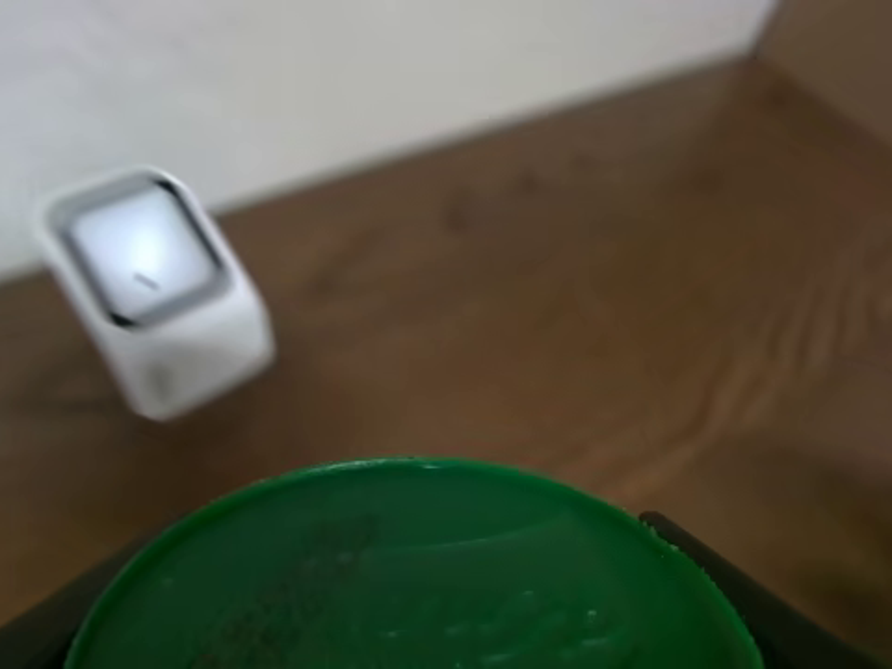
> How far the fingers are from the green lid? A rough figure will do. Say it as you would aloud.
Three centimetres.
